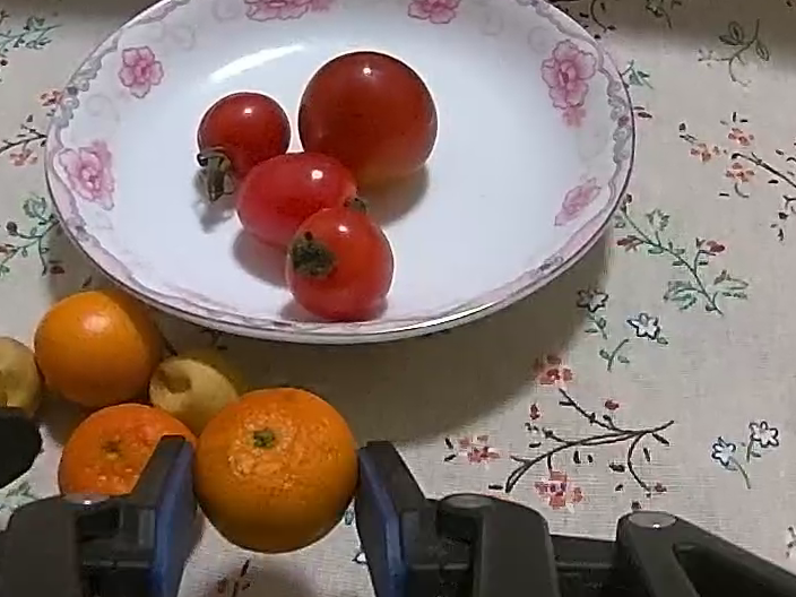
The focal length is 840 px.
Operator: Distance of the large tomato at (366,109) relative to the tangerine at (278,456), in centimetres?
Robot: 13.2
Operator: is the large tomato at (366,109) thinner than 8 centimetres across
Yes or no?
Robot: yes
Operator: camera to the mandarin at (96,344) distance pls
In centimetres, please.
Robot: 21.5
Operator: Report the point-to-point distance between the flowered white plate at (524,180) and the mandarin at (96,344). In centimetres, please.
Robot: 14.1
